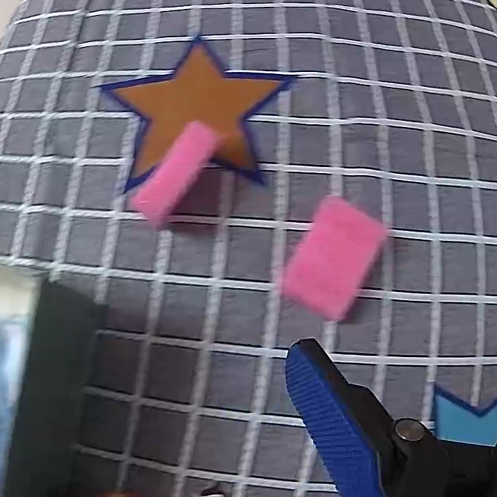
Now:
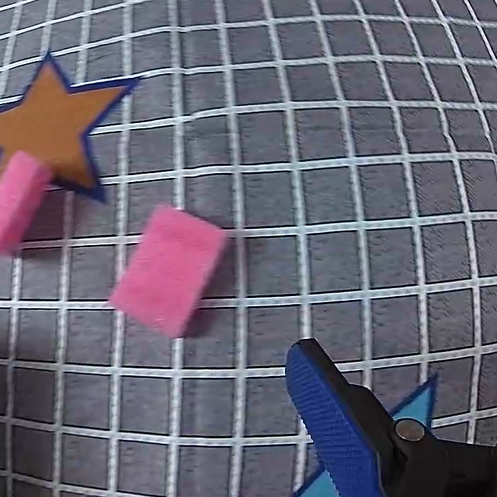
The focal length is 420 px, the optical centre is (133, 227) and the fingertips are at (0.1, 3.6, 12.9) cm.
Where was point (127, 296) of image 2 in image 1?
[295, 278]
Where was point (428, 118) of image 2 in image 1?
out of view
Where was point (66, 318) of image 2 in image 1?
[218, 296]
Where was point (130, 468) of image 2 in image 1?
[268, 452]
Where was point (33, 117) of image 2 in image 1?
[187, 93]
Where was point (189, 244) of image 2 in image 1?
[353, 236]
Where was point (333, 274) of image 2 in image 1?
[458, 278]
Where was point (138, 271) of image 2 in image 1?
[307, 255]
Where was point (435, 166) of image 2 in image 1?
out of view
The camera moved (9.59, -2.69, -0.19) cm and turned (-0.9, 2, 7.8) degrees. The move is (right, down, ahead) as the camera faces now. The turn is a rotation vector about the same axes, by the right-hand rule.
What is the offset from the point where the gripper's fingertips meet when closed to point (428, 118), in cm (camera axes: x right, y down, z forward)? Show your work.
Same point in image 1: out of view, so can't triangulate
Estimated depth: about 23.3 cm
Right of the camera: about 20.6 cm
Down from the camera: about -7.7 cm
Offset = (right, down, depth) - fingertips = (20.6, -7.7, 23.3) - (0.1, 3.6, 12.9) = (20.5, -11.3, 10.4) cm
Is that point where the fingertips would close? no
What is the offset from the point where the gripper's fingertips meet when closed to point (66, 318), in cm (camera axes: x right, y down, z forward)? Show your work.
Same point in image 1: (218, 296)
Lens distortion: small
Without the rotation = (218, 296) rotated by (0.9, -2, -7.8) degrees = (211, 278)
Disparity in x = 211 - 66 = 145 px
Pixels from centre = 211 - 133 = 78 px
Depth = (focal length * move right - pixels from centre * move ahead) / disparity = (420 * 9.59 - 78 * (-0.19)) / 145 = (4027.8 - (-14.82)) / 145 = 4042.62 / 145 = 27.9 cm
Right of the camera: about -4.5 cm
Down from the camera: about 6.2 cm
Offset = (right, down, depth) - fingertips = (-4.5, 6.2, 27.9) - (0.1, 3.6, 12.9) = (-4.6, 2.6, 15.0) cm
Is that point where the fingertips would close? no
